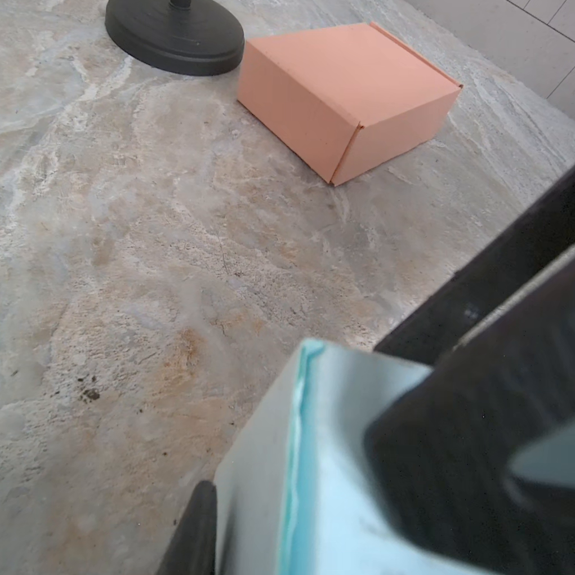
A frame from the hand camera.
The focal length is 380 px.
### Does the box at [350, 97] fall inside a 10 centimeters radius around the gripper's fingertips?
no

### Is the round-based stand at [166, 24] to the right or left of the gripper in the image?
left

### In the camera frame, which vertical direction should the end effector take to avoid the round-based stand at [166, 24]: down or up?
down

